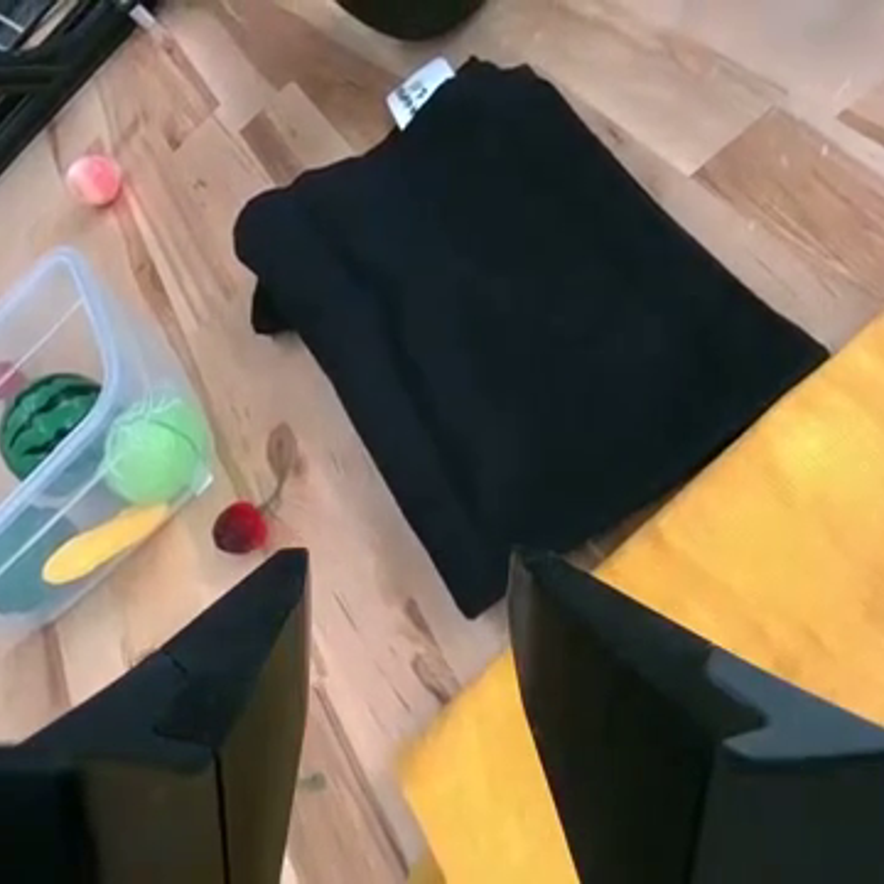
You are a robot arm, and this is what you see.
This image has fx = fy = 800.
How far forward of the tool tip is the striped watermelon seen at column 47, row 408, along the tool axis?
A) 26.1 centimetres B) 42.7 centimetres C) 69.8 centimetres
A) 26.1 centimetres
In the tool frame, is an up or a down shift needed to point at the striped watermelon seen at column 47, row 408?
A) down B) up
A) down
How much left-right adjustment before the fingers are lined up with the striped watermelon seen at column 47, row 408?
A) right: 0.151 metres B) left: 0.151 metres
B) left: 0.151 metres
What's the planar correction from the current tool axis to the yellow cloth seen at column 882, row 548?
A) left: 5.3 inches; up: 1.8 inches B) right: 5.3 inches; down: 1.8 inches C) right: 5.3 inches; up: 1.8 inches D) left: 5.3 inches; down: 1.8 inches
B) right: 5.3 inches; down: 1.8 inches
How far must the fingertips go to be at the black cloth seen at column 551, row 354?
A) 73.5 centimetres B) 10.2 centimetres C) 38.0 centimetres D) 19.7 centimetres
D) 19.7 centimetres
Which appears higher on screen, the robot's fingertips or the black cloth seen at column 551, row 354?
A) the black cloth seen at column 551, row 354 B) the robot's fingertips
A) the black cloth seen at column 551, row 354
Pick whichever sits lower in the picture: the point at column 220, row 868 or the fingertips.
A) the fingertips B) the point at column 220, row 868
B) the point at column 220, row 868
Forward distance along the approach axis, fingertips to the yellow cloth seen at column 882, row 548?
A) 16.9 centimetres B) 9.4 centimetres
B) 9.4 centimetres
